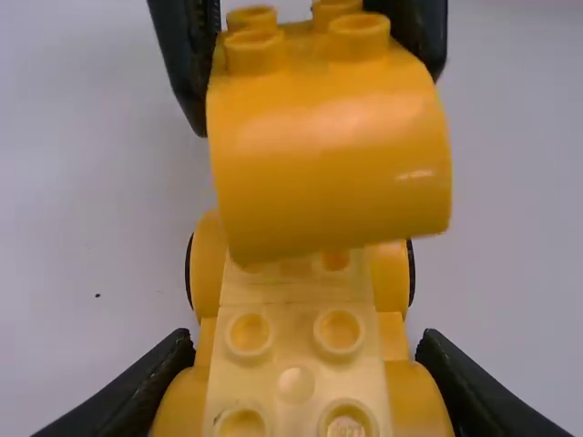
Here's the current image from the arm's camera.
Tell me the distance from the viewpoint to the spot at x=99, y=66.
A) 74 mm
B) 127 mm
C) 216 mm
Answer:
C)
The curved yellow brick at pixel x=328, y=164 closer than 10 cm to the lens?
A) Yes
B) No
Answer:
A)
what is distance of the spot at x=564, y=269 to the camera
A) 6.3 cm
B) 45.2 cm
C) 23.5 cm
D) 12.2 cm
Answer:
D)
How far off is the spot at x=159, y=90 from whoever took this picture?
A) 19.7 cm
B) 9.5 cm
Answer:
A)
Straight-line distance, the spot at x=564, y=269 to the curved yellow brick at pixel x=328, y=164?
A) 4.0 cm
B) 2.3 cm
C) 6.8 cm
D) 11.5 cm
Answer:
D)
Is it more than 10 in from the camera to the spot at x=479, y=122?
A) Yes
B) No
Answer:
B)
